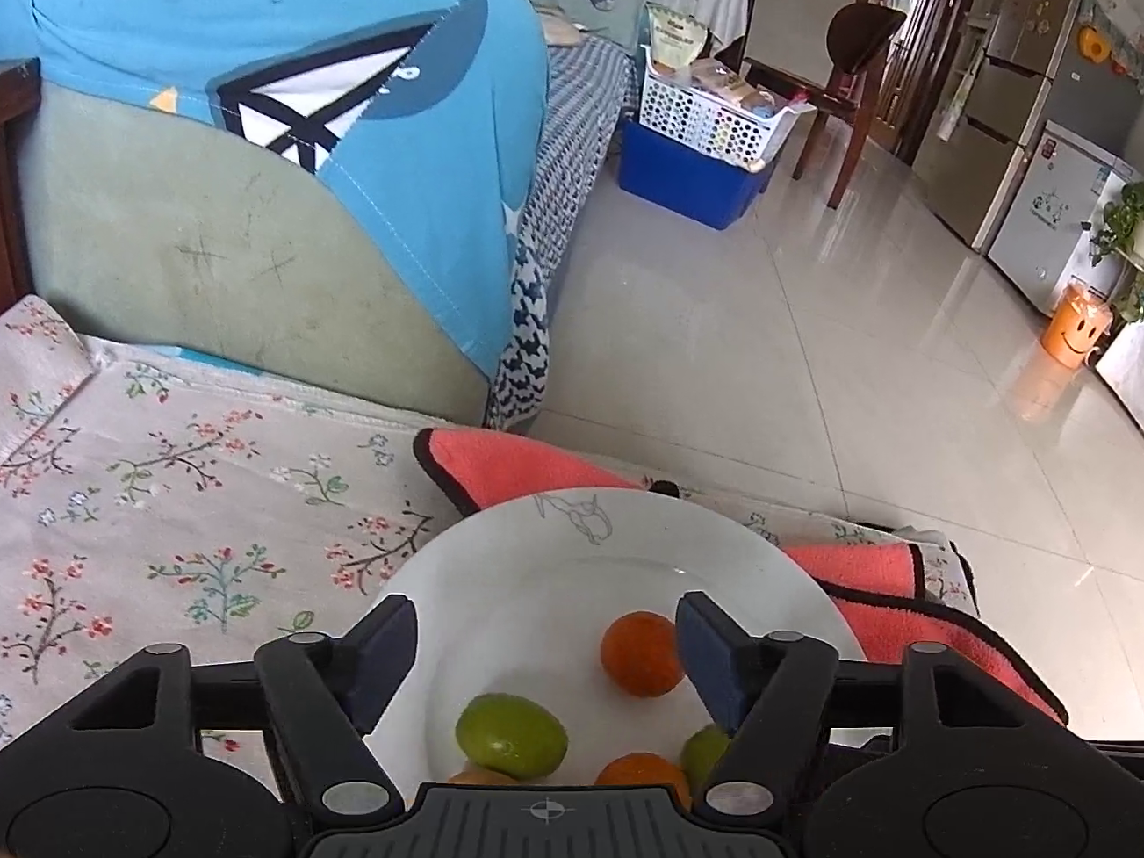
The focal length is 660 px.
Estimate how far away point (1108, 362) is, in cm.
163.8
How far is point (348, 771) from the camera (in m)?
0.065
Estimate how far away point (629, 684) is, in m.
0.228
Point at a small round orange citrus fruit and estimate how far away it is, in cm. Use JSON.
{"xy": [642, 653], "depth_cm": 22.6}
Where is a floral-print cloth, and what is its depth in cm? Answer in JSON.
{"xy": [111, 511], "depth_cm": 25.1}
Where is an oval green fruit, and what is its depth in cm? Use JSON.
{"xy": [512, 735], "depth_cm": 19.1}
